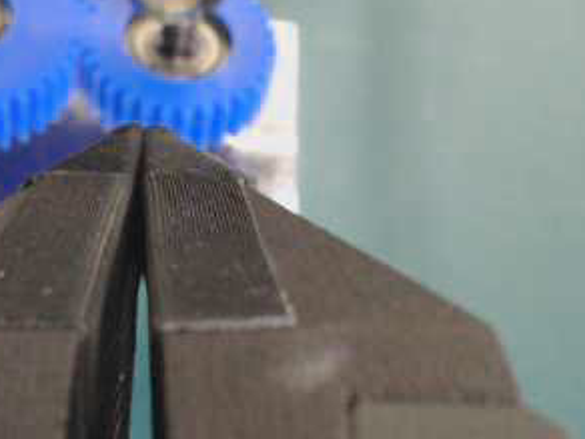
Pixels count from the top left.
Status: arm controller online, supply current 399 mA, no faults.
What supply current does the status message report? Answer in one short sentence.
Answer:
The reported supply current is 399 mA.
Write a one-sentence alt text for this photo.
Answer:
A dark gripper with tapered jaws points toward blue toothed gears, with a plain grey-green surface to the right.
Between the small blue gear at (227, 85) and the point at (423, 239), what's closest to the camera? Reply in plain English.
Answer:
When the small blue gear at (227, 85) and the point at (423, 239) are compared by distance to the camera, the closer is the small blue gear at (227, 85).
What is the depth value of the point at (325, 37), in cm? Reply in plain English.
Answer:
The point at (325, 37) lies at roughly 49.5cm from the camera.
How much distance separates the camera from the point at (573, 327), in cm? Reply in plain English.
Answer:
The distance from the camera to the point at (573, 327) is 43.9cm.
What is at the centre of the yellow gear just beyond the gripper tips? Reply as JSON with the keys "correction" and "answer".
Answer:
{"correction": "The gear is blue, not yellow.", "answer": "A round, metallic-looking hub with a dark middle."}
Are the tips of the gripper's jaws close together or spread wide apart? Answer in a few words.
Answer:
Close together
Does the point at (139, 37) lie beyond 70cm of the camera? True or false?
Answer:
False.
